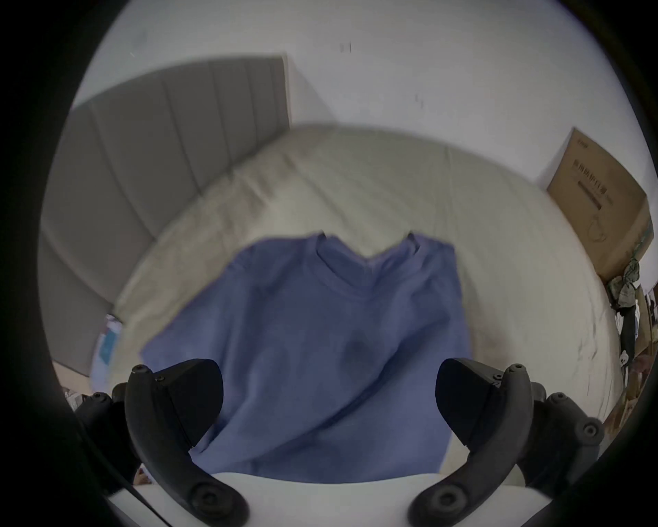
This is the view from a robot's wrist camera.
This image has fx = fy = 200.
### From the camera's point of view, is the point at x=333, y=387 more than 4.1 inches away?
yes

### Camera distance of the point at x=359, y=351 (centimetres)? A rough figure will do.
roughly 19 centimetres

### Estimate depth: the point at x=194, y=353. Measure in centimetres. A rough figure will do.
roughly 17 centimetres

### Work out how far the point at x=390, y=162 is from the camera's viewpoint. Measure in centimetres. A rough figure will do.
roughly 45 centimetres

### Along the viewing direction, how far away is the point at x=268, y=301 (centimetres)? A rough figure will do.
roughly 22 centimetres

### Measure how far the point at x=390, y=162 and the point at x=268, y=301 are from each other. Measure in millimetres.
roughly 443 millimetres

